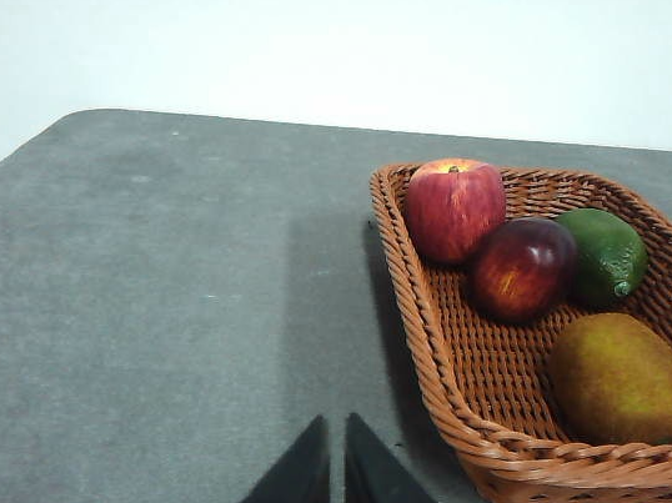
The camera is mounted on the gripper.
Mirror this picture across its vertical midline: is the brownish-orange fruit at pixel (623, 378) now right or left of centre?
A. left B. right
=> A
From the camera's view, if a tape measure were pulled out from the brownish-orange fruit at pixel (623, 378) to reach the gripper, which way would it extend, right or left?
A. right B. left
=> B
